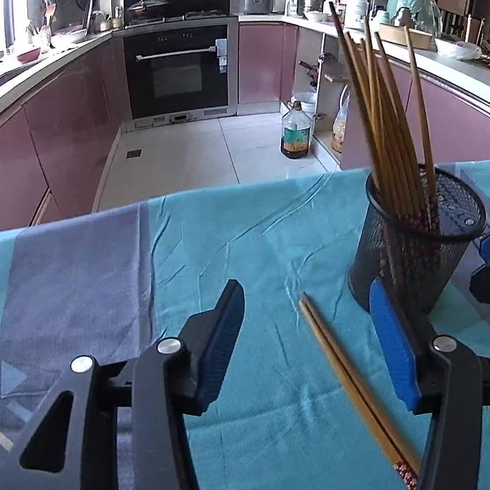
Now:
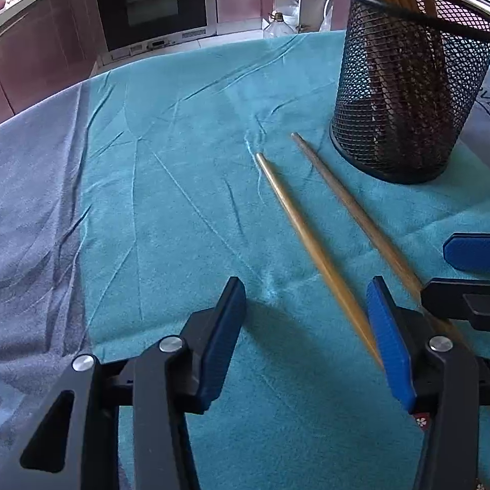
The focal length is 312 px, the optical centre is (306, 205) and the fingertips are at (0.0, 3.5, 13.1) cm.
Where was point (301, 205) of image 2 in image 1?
[329, 337]
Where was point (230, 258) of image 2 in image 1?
[279, 377]
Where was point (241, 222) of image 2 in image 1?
[285, 352]
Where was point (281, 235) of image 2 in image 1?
[314, 362]
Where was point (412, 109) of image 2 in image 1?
[411, 275]
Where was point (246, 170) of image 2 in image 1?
[288, 313]
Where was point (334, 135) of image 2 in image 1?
[351, 282]
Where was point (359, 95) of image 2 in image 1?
[372, 246]
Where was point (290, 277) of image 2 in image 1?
[319, 391]
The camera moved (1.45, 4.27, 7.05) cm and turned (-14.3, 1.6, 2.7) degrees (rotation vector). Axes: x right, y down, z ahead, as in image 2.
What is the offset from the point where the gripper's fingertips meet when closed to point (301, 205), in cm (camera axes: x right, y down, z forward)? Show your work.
Match in image 1: (329, 337)
Lens distortion: too large to triangulate
Depth ≈ 15.5 cm
Right of the camera = (x − centre x) × depth / focal length = (301 − 306) × 15.5 / 312 = -0.2 cm
Down from the camera = (y − centre y) × depth / focal length = (205 − 205) × 15.5 / 312 = 0.0 cm
From the fingertips = (right, down, depth) − fingertips = (-0.2, 0.0, 15.5) − (0.0, 3.5, 13.1) = (-0.2, -3.5, 2.4) cm
If I closed now, would that point be between the fingertips? no
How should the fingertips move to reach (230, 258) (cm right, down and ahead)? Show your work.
Match in image 1: (279, 377)
Lens distortion: significant, but it mostly cancels in the depth
Without the rotation = (279, 377) rotated by (14.3, -1.6, -2.7) degrees = (279, 287)
Shift in x = 279 − 230 = 49 px
Pixels from centre = 279 − 306 = -27 px
Depth = (focal length × move right − pixels from centre × move ahead) / shift = (312 × 1.45 − (-27) × 7.05) / 49 = (452.4 − (-190.35)) / 49 = 642.75 / 49 = 13.1 cm
Right of the camera = (x − centre x) × depth / focal length = (230 − 306) × 13.1 / 312 = -3.2 cm
Down from the camera = (y − centre y) × depth / focal length = (258 − 205) × 13.1 / 312 = 2.2 cm
From the fingertips = (right, down, depth) − fingertips = (-3.2, 2.2, 13.1) − (0.0, 3.5, 13.1) = (-3.2, -1.3, 0.0) cm
If I closed now, would that point be between the fingertips? maybe
